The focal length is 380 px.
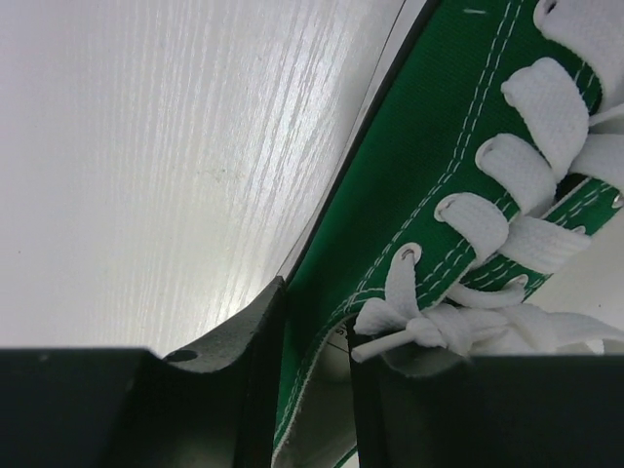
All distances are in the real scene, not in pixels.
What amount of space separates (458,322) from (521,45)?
69mm

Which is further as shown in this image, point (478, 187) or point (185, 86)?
point (185, 86)

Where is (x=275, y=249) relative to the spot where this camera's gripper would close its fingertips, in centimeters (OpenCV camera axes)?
(-1.8, -1.2, 2.9)

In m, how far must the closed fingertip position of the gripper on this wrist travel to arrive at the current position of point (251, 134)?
0.07

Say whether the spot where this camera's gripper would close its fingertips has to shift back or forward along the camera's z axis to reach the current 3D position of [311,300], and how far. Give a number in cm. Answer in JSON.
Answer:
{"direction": "back", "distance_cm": 2.9}

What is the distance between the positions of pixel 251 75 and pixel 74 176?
10.1 centimetres

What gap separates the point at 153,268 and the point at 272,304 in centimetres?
11.1

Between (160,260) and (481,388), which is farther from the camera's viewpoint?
(160,260)

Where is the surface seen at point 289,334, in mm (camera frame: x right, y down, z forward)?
(-9, 33, 128)

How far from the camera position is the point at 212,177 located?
166 millimetres

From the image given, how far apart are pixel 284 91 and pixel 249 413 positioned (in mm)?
113

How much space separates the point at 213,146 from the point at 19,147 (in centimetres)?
9.6

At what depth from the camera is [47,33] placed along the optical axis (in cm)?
14.7

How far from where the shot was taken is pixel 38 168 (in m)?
0.18

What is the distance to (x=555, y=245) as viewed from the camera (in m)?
0.09

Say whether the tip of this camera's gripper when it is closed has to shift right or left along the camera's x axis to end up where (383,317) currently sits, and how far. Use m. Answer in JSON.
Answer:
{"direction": "right", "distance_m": 0.019}

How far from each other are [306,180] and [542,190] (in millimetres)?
91

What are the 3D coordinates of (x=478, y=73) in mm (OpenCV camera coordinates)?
(41, -41, 97)

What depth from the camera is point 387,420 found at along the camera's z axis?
61mm

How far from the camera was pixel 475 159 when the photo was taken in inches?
3.74

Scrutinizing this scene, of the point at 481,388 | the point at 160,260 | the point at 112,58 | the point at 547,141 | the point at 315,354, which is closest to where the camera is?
the point at 481,388

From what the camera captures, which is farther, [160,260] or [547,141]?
[160,260]

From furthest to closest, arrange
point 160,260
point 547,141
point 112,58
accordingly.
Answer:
point 160,260, point 112,58, point 547,141

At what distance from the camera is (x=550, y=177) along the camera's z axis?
9.1 centimetres

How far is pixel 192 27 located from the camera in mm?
138

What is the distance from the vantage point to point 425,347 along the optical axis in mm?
81

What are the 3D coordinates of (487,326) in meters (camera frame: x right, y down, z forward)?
(0.043, 0.023, 0.096)
